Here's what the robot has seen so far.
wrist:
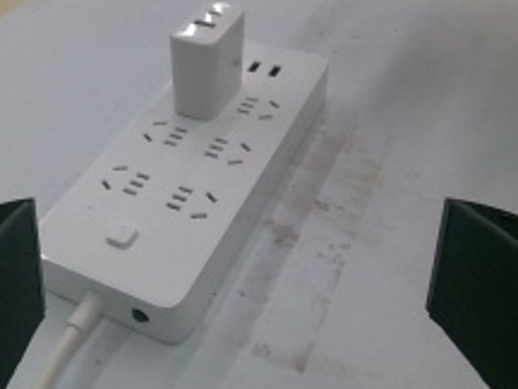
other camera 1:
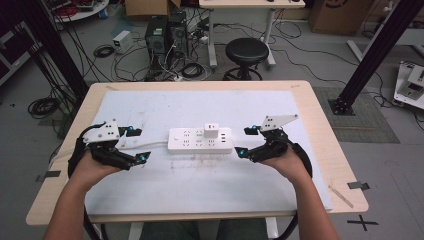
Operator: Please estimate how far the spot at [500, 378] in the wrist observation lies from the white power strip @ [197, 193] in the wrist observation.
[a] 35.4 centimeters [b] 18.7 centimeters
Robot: [b] 18.7 centimeters
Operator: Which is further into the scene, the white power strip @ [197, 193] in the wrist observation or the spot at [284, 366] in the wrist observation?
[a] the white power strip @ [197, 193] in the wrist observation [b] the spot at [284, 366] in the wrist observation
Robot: [a] the white power strip @ [197, 193] in the wrist observation
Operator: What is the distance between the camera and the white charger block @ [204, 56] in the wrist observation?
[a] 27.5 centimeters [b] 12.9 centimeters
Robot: [a] 27.5 centimeters
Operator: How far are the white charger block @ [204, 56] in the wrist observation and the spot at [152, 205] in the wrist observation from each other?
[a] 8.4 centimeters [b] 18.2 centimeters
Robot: [a] 8.4 centimeters
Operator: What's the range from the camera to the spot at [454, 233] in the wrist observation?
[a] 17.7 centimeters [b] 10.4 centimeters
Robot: [b] 10.4 centimeters
